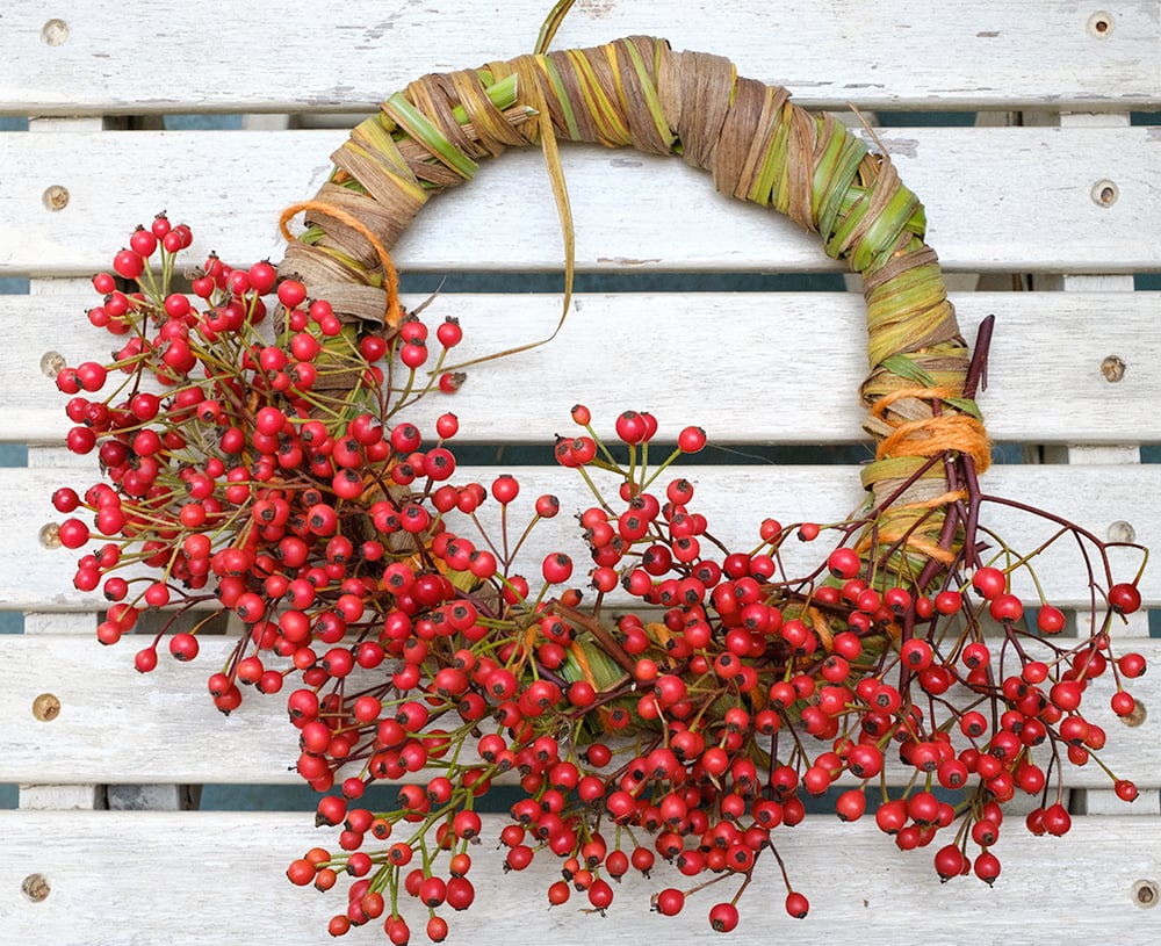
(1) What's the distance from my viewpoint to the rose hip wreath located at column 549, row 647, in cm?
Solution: 42.6 cm
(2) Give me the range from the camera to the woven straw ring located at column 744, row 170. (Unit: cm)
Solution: 46.4 cm
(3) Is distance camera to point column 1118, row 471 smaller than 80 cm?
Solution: yes
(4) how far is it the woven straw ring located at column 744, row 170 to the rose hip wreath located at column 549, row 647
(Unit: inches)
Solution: 5.9 in
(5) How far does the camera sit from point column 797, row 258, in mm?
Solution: 480 mm
